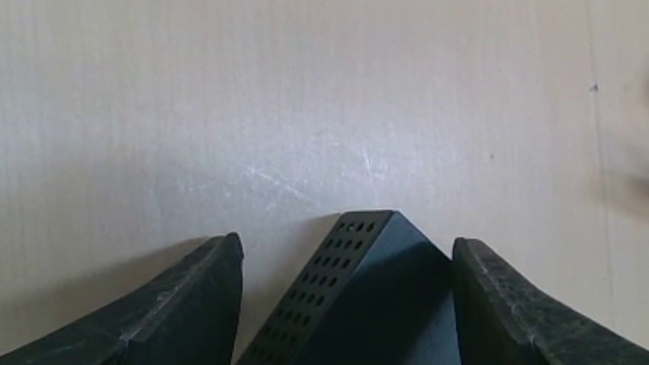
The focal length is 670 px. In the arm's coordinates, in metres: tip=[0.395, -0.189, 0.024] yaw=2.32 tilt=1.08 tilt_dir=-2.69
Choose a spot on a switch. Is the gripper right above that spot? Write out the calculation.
Switch: pixel (342, 359)
Where the gripper would land: (345, 251)
Gap right in the picture: about -0.006 m
Gap up in the picture: about -0.022 m
Picture right, in the arm's axes = (cos(yaw), sin(yaw)) = (cos(2.32), sin(2.32)) = (-0.681, 0.732)
Picture up, in the arm's axes = (-sin(yaw), cos(yaw)) = (-0.732, -0.681)
Move = gap right * picture right + gap up * picture up = -0.006 * (-0.681, 0.732) + (-0.022) * (-0.732, -0.681) = (0.020, 0.011) m
Target = tip + move = (0.395, -0.189) + (0.020, 0.011) = (0.415, -0.178) m
Length of the move = sqrt(0.020^2 + 0.011^2) = 0.023 m
Lined up (within 0.02 m)? 0.023 >= 0.02, so no
